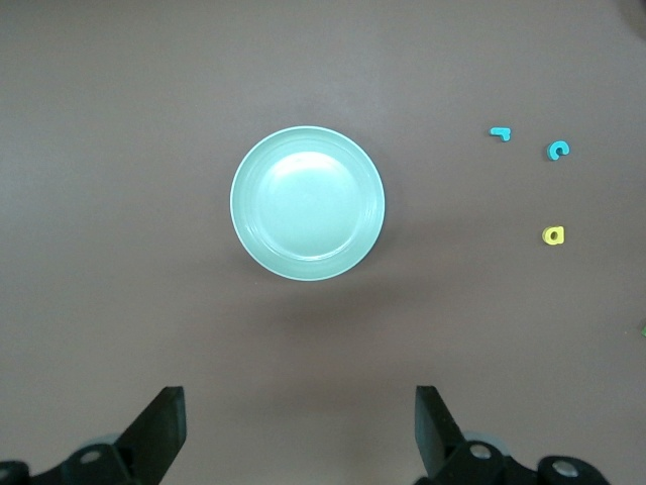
the surface at x=215, y=176 range from camera (inches) = 20.4
sensor-to-surface at x=335, y=117 distance (inches) = 19.8
estimated depth of the surface at x=465, y=344 (inches) = 22.0
viewer distance to the surface at x=217, y=47 (inches) = 19.2
the surface at x=283, y=439 distance from lens (inches) = 23.3
